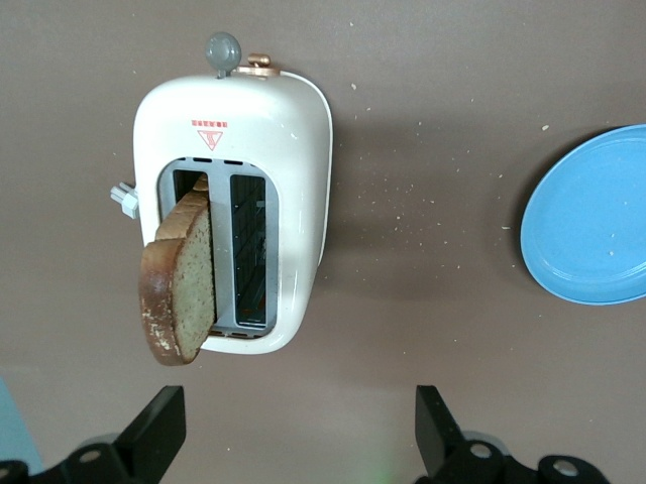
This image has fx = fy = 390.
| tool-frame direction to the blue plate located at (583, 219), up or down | Up. |
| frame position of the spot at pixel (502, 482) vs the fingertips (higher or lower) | Lower. |
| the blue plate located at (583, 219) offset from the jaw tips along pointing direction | 261 mm. |
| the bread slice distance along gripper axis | 72 mm. |
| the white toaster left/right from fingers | 39 mm left. |
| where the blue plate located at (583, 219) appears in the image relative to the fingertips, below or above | Above. |
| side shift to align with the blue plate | 287 mm right. |
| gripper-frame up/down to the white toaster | 132 mm up. |
